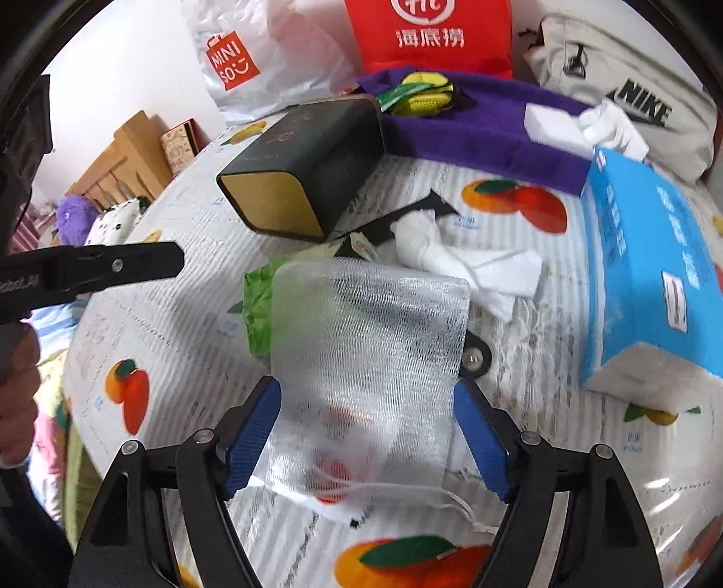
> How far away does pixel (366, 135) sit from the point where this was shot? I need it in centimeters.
about 18.4cm
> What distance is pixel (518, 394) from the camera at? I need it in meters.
about 0.114m
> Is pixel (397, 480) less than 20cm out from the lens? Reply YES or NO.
YES
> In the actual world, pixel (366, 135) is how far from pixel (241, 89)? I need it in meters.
about 0.308m
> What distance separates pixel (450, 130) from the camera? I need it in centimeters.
about 18.2cm
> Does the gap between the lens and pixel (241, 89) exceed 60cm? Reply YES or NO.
NO
